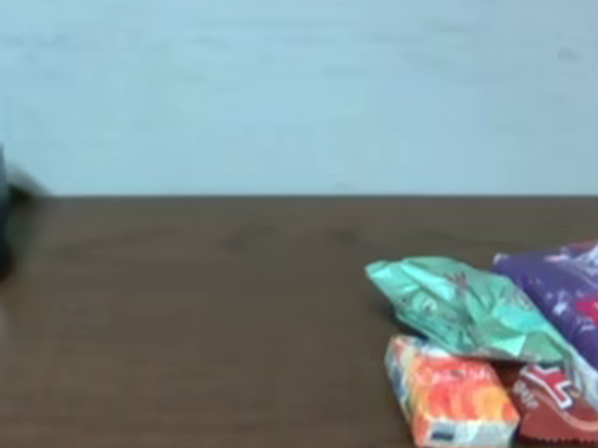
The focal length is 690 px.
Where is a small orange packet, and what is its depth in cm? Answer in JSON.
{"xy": [457, 404], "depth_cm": 35.9}
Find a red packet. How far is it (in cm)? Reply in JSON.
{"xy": [561, 421], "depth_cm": 35.7}
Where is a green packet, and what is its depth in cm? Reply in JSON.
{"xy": [415, 284], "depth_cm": 41.8}
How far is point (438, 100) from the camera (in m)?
0.589
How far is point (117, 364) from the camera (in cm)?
43.4
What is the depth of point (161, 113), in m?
0.597
